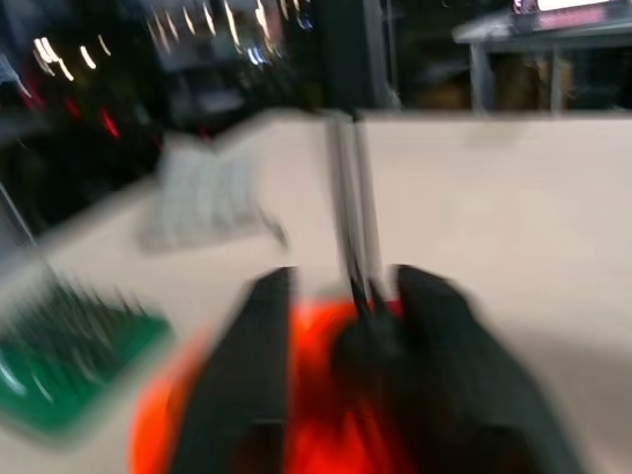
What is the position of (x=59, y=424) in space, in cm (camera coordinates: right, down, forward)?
(-14.1, 10.4, 24.1)

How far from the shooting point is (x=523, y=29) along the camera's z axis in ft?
3.761

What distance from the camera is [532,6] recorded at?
4.048ft

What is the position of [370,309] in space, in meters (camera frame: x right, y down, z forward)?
(0.010, 0.014, 0.086)

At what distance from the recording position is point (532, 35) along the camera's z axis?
1113 millimetres

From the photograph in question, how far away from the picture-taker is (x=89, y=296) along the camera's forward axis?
334 mm

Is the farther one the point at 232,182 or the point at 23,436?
the point at 232,182

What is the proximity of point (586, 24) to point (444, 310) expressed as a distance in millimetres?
1254

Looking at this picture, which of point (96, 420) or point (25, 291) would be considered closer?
point (96, 420)

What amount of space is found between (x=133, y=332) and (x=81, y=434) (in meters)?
0.073

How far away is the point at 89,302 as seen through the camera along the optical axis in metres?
0.317

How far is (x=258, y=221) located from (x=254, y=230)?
17 mm

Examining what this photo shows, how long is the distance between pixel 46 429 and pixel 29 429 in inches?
0.44

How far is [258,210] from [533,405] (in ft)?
1.280

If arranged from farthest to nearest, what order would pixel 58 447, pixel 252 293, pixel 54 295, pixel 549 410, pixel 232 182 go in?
1. pixel 232 182
2. pixel 54 295
3. pixel 58 447
4. pixel 252 293
5. pixel 549 410

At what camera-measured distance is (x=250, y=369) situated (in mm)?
67

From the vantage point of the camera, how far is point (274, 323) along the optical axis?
0.258 feet

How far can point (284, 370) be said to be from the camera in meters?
0.068

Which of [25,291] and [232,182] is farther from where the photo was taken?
[232,182]

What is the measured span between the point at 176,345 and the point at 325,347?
0.213 meters

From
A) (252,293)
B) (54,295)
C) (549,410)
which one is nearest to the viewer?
(549,410)

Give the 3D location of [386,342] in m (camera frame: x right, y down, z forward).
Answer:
(0.012, 0.018, 0.079)

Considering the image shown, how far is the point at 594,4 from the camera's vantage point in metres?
1.187
